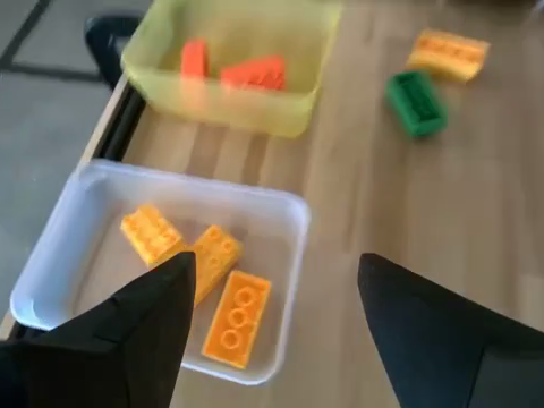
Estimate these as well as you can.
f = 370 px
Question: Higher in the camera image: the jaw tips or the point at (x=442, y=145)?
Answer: the point at (x=442, y=145)

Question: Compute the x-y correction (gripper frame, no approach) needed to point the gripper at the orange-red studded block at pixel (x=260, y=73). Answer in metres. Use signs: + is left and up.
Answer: +0.002, +0.056

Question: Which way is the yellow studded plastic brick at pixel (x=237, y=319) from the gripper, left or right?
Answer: left

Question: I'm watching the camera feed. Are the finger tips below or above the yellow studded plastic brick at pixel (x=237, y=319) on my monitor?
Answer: above

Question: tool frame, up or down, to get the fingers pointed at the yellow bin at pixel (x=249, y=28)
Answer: up

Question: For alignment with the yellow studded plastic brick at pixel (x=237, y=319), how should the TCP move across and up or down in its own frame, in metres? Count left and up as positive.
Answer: +0.020, -0.116

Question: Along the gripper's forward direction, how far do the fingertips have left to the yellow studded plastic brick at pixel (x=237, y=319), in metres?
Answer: 0.132

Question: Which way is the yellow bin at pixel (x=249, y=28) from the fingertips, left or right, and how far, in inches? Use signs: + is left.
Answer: +0.5

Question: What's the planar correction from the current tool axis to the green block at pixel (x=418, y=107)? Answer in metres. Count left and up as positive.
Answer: -0.150, +0.026

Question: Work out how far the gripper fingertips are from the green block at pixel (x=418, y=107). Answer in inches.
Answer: 12.0

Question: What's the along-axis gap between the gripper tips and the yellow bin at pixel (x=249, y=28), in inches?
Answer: 14.6

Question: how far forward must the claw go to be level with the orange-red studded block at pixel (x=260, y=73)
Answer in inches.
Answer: 11.7

